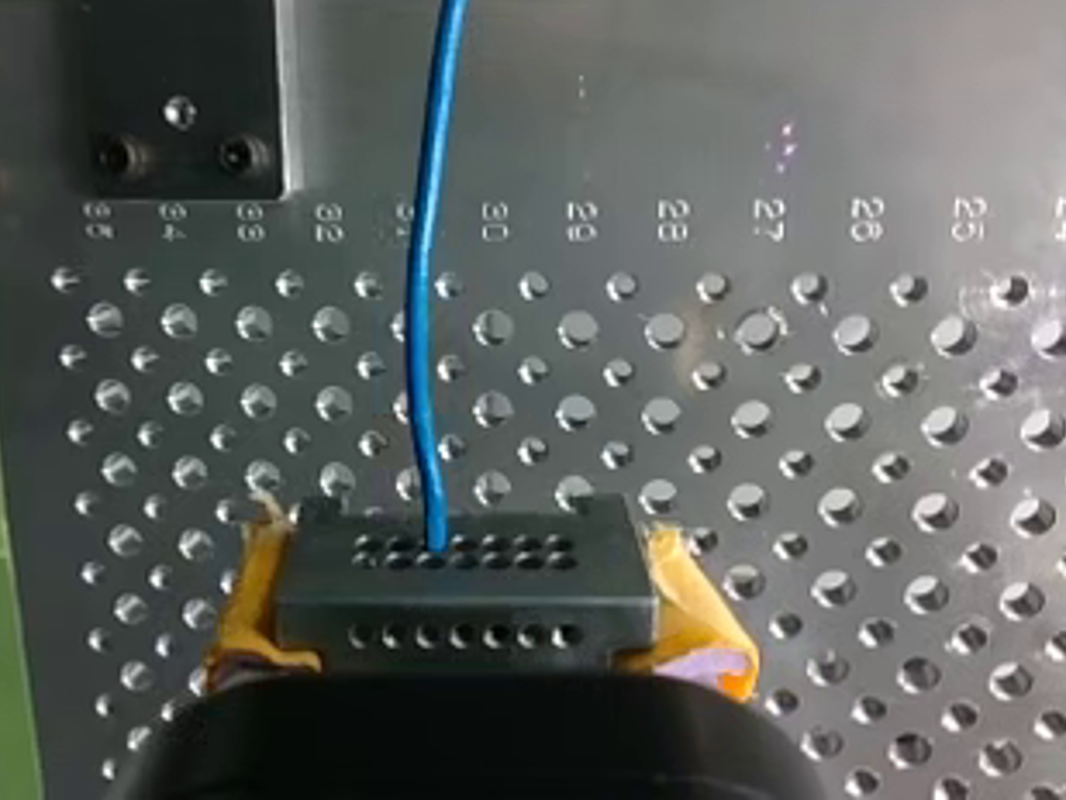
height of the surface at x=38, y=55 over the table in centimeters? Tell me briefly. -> Measured up from the table, the surface at x=38, y=55 is at 0.0 centimetres.
